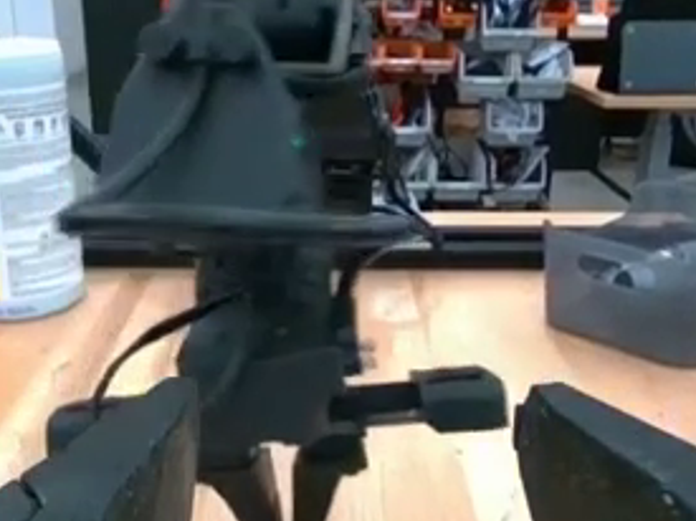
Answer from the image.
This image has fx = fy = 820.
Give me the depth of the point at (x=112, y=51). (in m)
4.646 m

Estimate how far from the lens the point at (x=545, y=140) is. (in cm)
245.2 cm

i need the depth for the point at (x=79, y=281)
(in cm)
67.8 cm

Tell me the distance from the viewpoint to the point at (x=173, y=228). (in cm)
24.3 cm

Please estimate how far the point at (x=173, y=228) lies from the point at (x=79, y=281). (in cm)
47.0 cm

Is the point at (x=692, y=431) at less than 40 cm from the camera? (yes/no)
no

